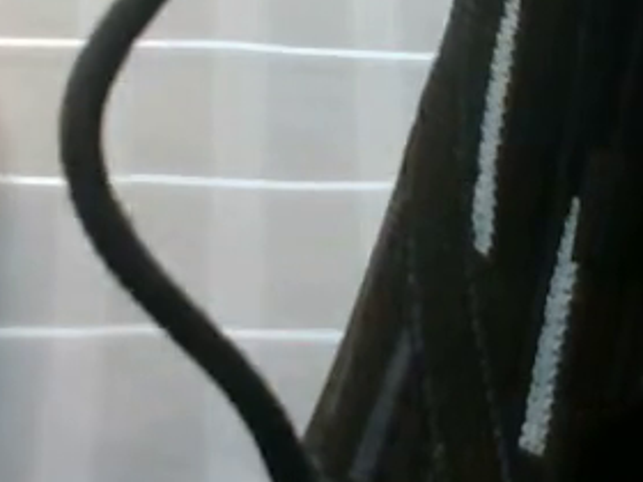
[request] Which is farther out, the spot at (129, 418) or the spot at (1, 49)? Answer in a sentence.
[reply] The spot at (1, 49), it's more distant.
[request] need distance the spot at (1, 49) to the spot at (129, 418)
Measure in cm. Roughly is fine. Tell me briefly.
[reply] Roughly 13 centimeters in a straight line.
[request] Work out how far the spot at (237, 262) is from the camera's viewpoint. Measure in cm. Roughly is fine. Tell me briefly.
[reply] 36 centimeters, roughly.
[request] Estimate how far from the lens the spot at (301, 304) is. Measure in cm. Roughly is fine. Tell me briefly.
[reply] Somewhere near 35 centimeters.
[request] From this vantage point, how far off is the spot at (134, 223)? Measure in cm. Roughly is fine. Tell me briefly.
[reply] About 36 centimeters from the camera.
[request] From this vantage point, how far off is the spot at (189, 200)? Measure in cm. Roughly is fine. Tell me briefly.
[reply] 37 centimeters.
